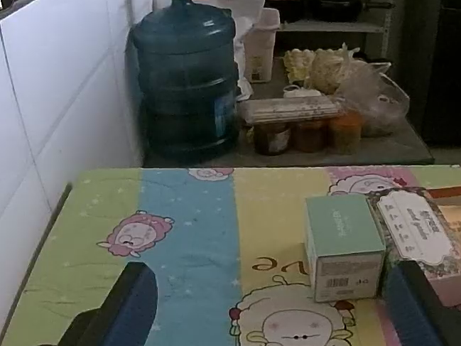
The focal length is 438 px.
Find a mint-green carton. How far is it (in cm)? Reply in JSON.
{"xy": [341, 244], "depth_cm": 39.1}
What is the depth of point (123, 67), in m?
0.961
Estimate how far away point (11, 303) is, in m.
0.397
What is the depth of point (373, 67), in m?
1.238
